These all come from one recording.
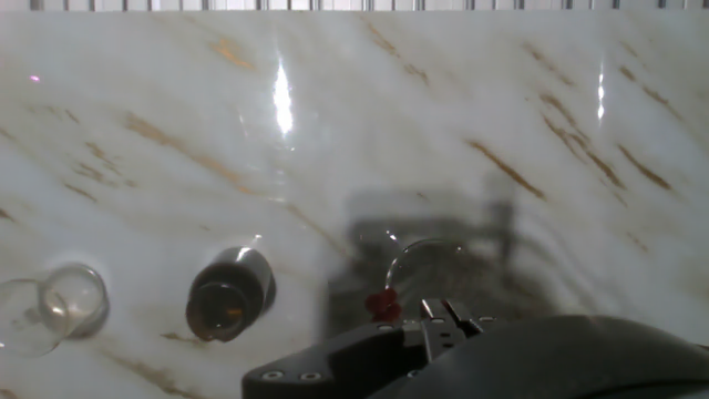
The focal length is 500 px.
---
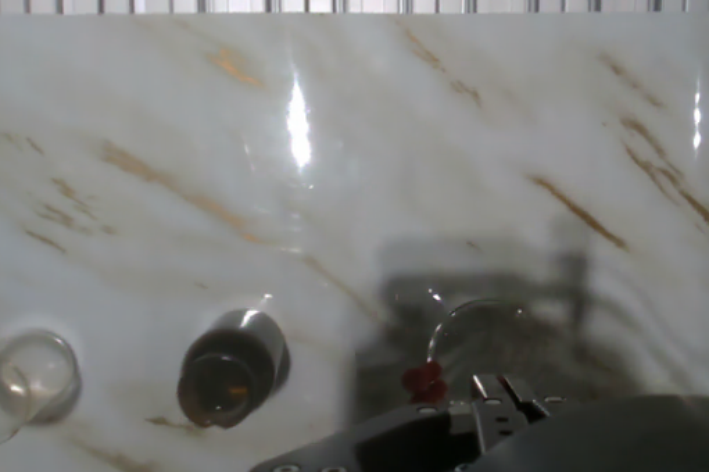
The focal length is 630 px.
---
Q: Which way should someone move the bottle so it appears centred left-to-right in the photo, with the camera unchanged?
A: Right
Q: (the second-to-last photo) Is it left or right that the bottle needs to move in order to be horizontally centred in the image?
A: Right
